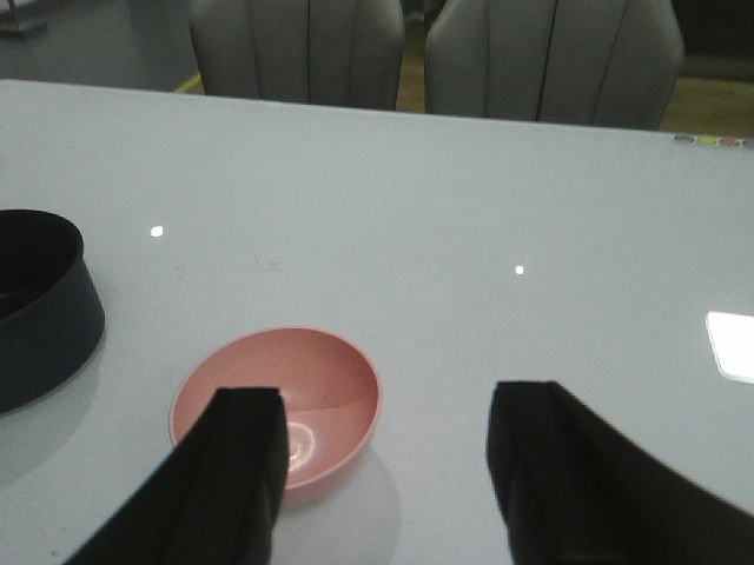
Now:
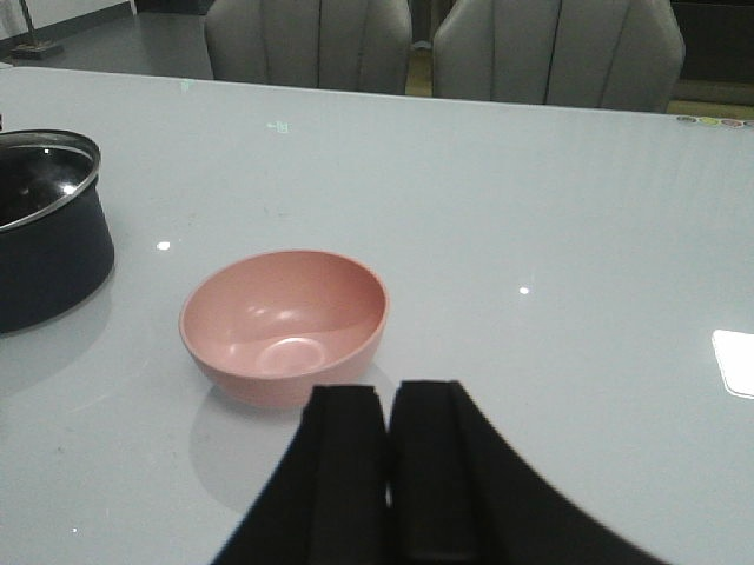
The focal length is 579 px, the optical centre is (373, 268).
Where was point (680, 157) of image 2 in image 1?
[677, 185]
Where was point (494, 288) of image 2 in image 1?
[488, 350]
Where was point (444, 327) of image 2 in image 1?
[438, 398]
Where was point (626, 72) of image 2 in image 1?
[623, 74]
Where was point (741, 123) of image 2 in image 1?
[740, 142]
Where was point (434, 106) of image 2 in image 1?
[427, 125]
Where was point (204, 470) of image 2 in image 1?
out of view
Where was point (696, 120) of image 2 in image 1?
[695, 139]
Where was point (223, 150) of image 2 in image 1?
[211, 181]
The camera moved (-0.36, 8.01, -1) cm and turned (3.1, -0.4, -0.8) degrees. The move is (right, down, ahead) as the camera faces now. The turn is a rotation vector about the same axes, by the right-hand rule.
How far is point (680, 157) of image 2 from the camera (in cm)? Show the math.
Match in image 1: (677, 185)
Lens distortion: small
Corrected for the turn = (677, 185) rotated by (-3.1, 0.4, 0.8) degrees = (681, 221)
Parallax in y = 221 − 157 = 64 px
Pixels from centre = 221 − 268 = -47 px
Depth = (focal length × move down − pixels from centre × move ahead) ÷ parallax = (579 × 8.01 − (-47) × (-1)) ÷ 64 = (4637.79 − 47) ÷ 64 = 4590.79 ÷ 64 = 71.7 cm
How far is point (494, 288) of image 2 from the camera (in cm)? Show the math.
Match in image 1: (488, 350)
Lens distortion: small
Corrected for the turn = (488, 350) rotated by (-3.1, 0.4, 0.8) degrees = (492, 384)
Parallax in y = 384 − 288 = 96 px
Pixels from centre = 384 − 268 = 116 px
Depth = (focal length × move down − pixels from centre × move ahead) ÷ parallax = (579 × 8.01 − 116 × (-1)) ÷ 96 = (4637.79 − (-116)) ÷ 96 = 4753.79 ÷ 96 = 49.5 cm
